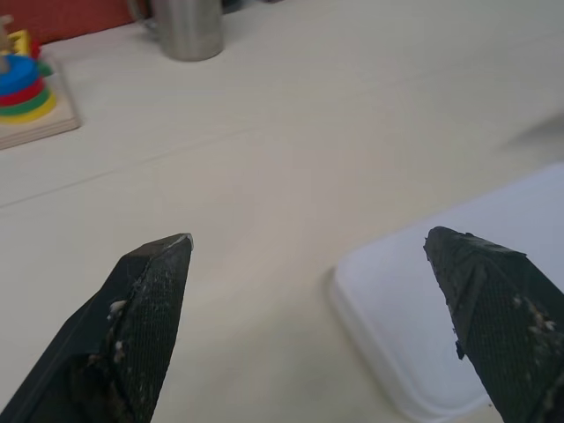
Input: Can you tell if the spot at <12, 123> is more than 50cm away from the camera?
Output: No.
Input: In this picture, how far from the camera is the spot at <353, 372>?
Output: 17cm.
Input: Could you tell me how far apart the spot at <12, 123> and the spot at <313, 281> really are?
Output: 27cm.
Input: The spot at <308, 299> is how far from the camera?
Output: 19cm.
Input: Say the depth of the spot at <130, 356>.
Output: 6cm.
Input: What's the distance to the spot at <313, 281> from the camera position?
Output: 20cm.
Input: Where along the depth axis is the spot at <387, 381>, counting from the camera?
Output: 17cm.
